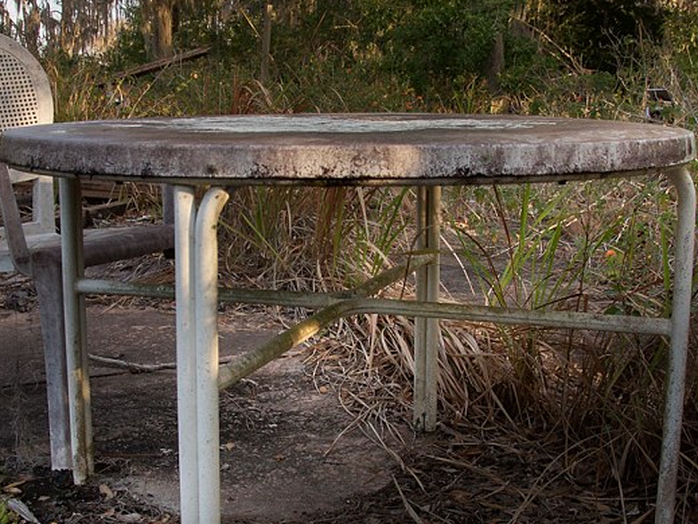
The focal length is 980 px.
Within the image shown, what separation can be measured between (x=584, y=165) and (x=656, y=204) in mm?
2422

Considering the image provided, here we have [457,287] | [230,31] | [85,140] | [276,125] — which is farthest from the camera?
[230,31]

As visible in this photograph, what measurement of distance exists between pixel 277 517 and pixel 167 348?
4.65 ft

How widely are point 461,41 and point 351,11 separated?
4.21 m

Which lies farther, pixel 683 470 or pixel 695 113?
pixel 695 113

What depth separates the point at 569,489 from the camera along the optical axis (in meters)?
2.14

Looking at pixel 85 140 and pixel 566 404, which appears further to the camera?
pixel 566 404

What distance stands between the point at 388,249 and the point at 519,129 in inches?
71.6

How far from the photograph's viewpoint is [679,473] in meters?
2.03

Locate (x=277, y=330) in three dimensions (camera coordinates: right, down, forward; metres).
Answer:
(-0.26, 0.25, 3.50)

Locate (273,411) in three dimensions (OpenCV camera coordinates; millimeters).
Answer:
(-209, 414, 2708)

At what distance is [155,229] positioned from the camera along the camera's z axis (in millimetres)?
2626

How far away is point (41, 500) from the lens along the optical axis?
2094mm

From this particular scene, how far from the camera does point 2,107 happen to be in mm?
2893

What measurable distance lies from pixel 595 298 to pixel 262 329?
136cm

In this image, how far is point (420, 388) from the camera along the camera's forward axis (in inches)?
99.7

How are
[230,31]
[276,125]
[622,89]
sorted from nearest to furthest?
[276,125]
[622,89]
[230,31]

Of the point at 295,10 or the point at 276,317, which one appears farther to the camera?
the point at 295,10

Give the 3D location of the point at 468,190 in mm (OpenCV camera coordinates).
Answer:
(533, -317, 4386)

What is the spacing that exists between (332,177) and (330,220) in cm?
232

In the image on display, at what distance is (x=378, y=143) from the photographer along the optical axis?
129cm

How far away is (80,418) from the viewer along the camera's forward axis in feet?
7.07

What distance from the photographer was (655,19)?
12.4m
